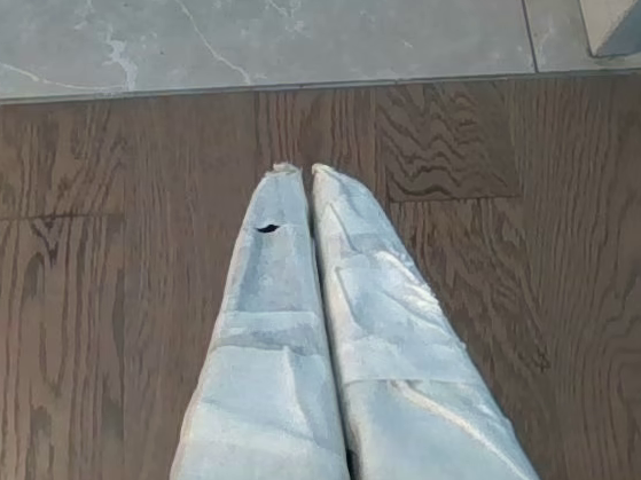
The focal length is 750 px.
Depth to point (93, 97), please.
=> Approx. 765 millimeters.
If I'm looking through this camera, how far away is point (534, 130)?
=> Approx. 794 millimeters.
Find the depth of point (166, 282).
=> Approx. 711 millimeters.
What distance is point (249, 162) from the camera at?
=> Approx. 756 millimeters.
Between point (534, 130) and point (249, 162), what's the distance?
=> Approx. 296 millimeters.
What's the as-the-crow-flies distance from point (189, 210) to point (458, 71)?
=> Approx. 322 millimeters.
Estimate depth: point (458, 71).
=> Approx. 809 millimeters.
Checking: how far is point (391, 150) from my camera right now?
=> Approx. 774 millimeters.
